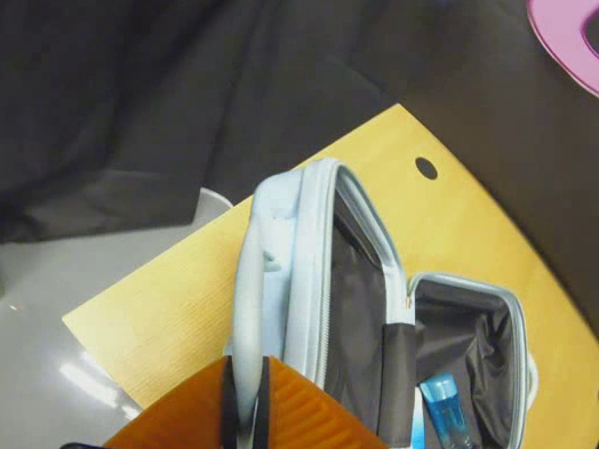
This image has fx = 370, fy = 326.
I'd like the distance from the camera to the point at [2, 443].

The camera is 510mm from the point at [2, 443].

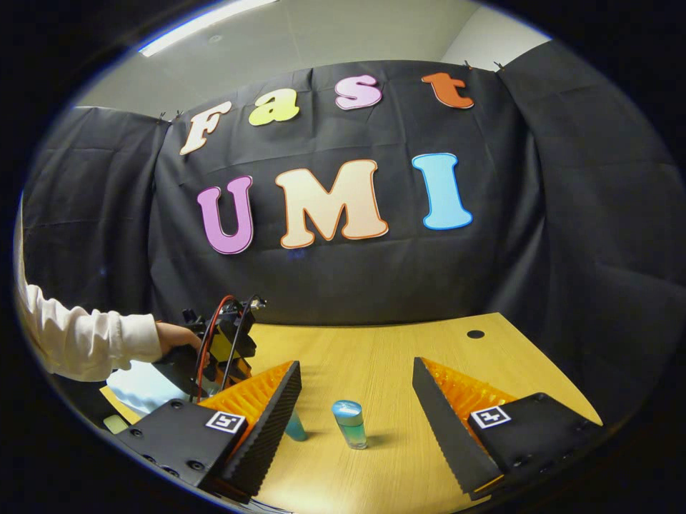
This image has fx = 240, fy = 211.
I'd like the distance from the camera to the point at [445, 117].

The camera is 660mm from the point at [445, 117].

